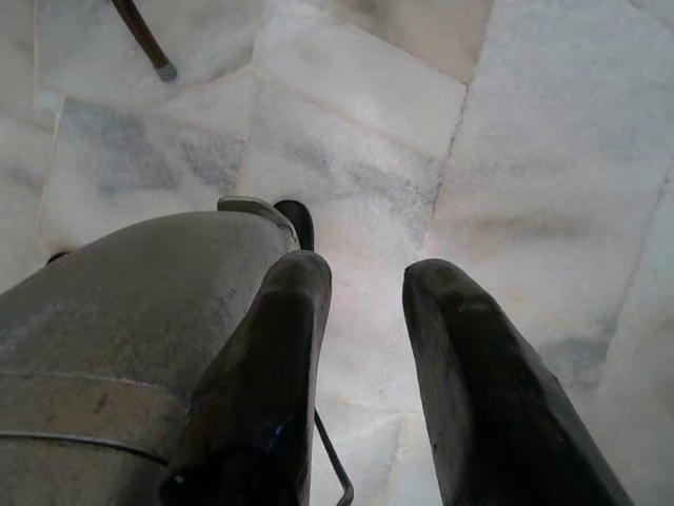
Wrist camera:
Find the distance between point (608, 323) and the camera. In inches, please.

Looks like 25.1 inches.

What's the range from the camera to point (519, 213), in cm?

62.0 centimetres.

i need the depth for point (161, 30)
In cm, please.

59.1 centimetres, roughly.

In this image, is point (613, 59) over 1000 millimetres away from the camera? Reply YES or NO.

NO

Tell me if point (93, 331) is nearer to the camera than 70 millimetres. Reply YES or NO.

NO

